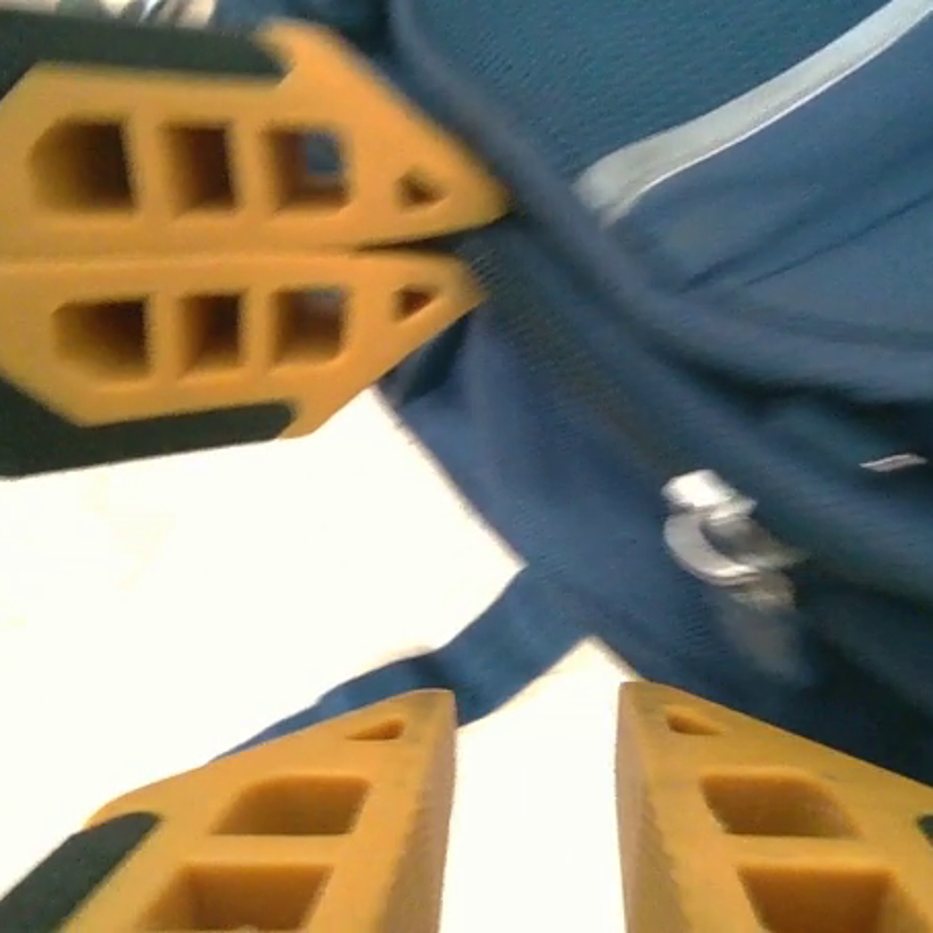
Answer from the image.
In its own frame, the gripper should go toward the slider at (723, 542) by two centimetres right and two centimetres up.
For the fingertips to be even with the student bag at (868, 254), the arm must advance one centimetre.
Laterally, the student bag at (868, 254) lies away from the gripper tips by three centimetres right.
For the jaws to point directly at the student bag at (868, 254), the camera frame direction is up.
